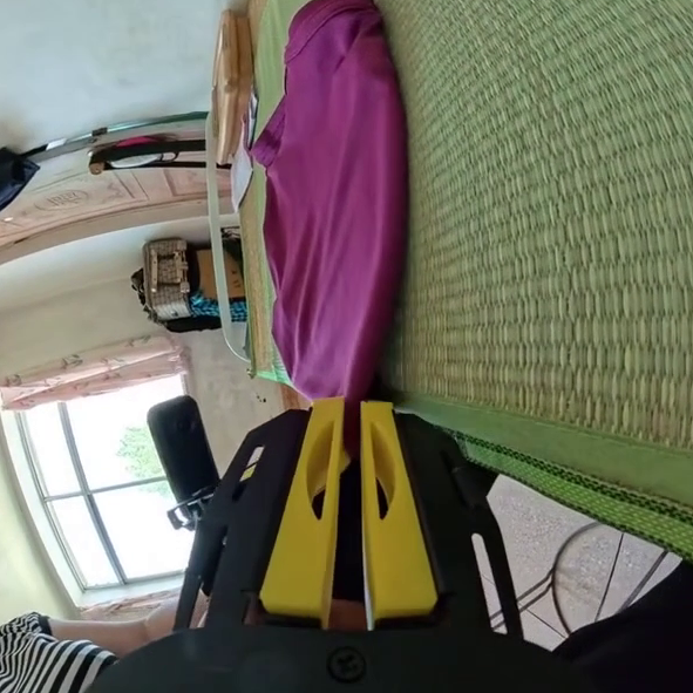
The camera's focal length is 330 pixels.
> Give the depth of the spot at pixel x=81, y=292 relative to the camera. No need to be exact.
approximately 2.8 meters
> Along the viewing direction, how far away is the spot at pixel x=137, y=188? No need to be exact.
approximately 1.7 meters
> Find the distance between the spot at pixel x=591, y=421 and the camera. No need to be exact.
approximately 0.1 meters
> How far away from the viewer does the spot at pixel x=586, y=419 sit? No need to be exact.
approximately 0.1 meters
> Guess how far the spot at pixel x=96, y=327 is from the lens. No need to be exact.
approximately 2.9 meters
